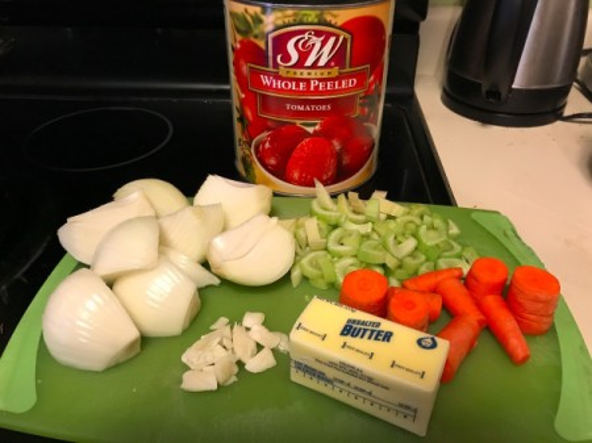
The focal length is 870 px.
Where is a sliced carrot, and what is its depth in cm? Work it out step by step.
Position in the image: (533, 299)
Edge pixels: (530, 266), (537, 334)
Span in pixels = sqrt((537 - 530)^2 + (334 - 266)^2) = 68 px
Physical span: about 5.3 cm
Depth = focal length * physical span / span in pixels = 870 * 5.3 / 68 = 67.8 cm
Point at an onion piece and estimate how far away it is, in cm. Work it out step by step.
Position in the image: (88, 324)
Edge pixels: (58, 285), (117, 363)
Span in pixels = sqrt((117 - 58)^2 + (363 - 285)^2) = 98 px
Physical span: about 7.3 cm
Depth = focal length * physical span / span in pixels = 870 * 7.3 / 98 = 64.8 cm
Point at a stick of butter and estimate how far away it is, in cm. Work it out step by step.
Position in the image: (367, 363)
Edge pixels: (292, 329), (436, 393)
Span in pixels = sqrt((436 - 292)^2 + (393 - 329)^2) = 158 px
Physical span: about 11.2 cm
Depth = focal length * physical span / span in pixels = 870 * 11.2 / 158 = 61.7 cm
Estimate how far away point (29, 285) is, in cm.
74.1
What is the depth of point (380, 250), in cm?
73.8
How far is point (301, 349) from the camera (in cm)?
62.6
